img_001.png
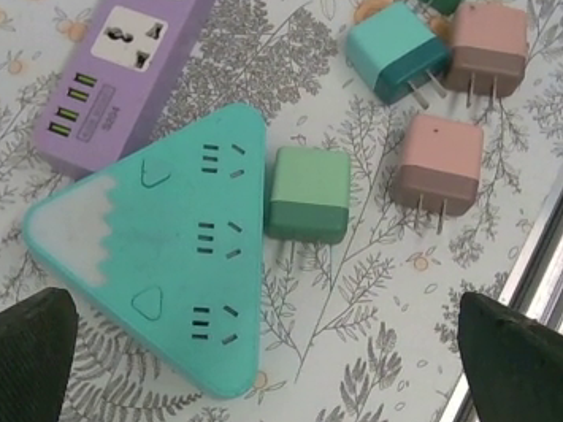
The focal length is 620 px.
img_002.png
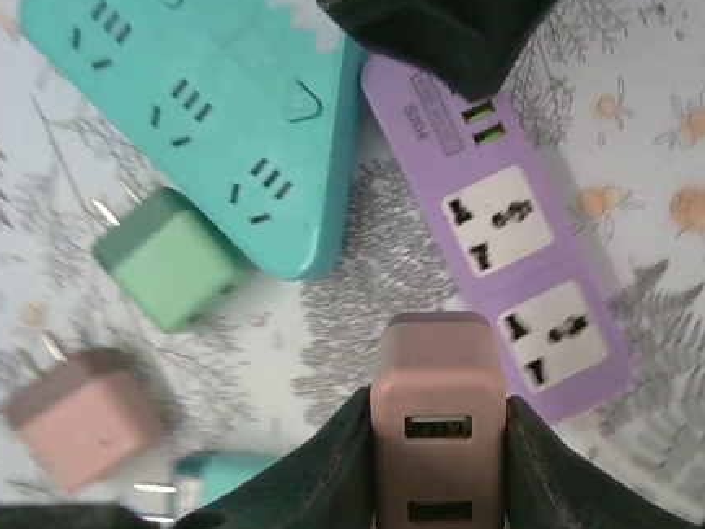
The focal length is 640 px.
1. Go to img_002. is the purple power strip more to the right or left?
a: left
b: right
b
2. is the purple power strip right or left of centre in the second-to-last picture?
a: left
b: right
a
